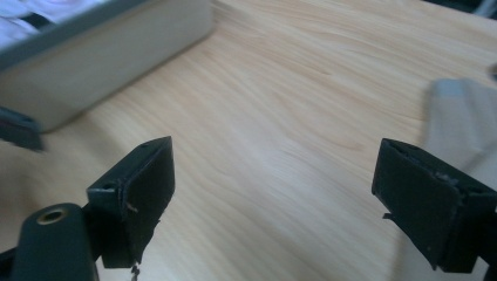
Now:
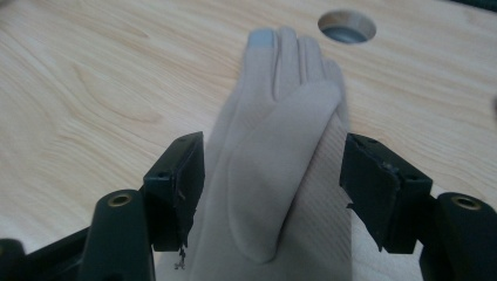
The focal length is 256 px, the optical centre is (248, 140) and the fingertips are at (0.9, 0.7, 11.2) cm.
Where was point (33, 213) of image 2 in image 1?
[282, 210]
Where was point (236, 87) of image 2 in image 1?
[425, 128]
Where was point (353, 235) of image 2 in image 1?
out of view
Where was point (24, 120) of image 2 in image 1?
[251, 135]
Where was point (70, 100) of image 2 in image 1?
[282, 122]
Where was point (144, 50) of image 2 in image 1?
[330, 86]
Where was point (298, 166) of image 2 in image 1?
out of view
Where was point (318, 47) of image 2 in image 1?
out of view
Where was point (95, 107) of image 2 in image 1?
[304, 131]
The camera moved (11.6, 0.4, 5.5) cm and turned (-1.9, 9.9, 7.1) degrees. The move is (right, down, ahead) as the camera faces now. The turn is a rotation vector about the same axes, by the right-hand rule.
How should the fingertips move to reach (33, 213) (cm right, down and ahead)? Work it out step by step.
In image 1: (282, 210)
Lens distortion: small
With the camera's turn undone = (282, 210) rotated by (1.9, -9.9, -7.1) degrees = (245, 198)
Disparity in x = 245 − 33 = 212 px
Pixels from centre = 245 − 248 = -3 px
Depth = (focal length × move right − pixels from centre × move ahead) / disparity = (256 × 11.6 − (-3) × 5.5) / 212 = (2969.6 − (-16.5)) / 212 = 2986.1 / 212 = 14.1 cm
Right of the camera ≈ -12.0 cm
Down from the camera ≈ 4.1 cm
From the fingertips = (right, down, depth) − fingertips = (-12.0, 4.1, 14.1) − (0.9, 0.7, 11.2) = (-12.9, 3.4, 2.9) cm
Between the fingers? no
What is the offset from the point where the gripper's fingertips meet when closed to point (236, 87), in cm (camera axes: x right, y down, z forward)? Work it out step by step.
In image 1: (425, 128)
Lens distortion: small
With the camera's turn undone = (425, 128) rotated by (1.9, -9.9, -7.1) degrees = (364, 104)
Disparity in x = 364 − 236 = 128 px
Pixels from centre = 364 − 248 = 116 px
Depth = (focal length × move right − pixels from centre × move ahead) / disparity = (256 × 11.6 − 116 × 5.5) / 128 = (2969.6 − 638) / 128 = 2331.6 / 128 = 18.2 cm
Right of the camera = (x − centre x) × depth / focal length = (236 − 248) × 18.2 / 256 = -0.9 cm
Down from the camera = (y − centre y) × depth / focal length = (87 − 140) × 18.2 / 256 = -3.8 cm
From the fingertips = (right, down, depth) − fingertips = (-0.9, -3.8, 18.2) − (0.9, 0.7, 11.2) = (-1.8, -4.5, 7.0) cm
Between the fingers? no
